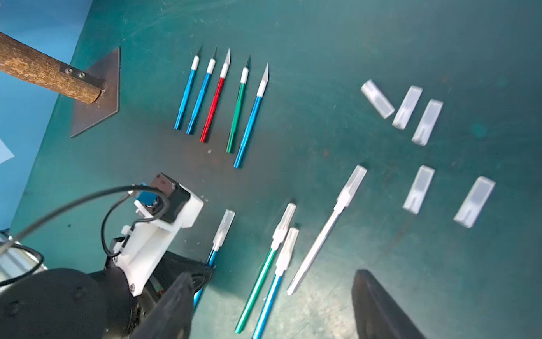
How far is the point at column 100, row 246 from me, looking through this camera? Estimated at 435 mm.
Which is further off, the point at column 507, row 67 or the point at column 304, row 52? The point at column 304, row 52 is more distant.
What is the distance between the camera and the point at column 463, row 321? That's 227 mm.
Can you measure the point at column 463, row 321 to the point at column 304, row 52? That's roughly 296 mm.
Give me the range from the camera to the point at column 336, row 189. I'd estimate 285 mm.
